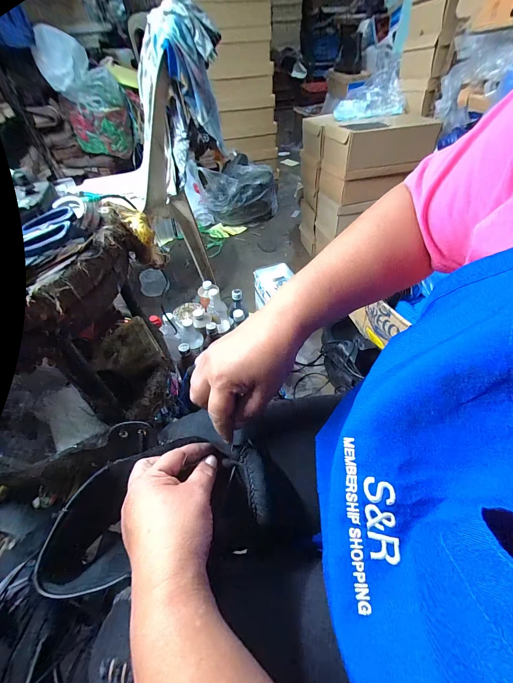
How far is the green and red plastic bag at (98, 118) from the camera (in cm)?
133.2
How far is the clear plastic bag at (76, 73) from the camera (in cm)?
120.3
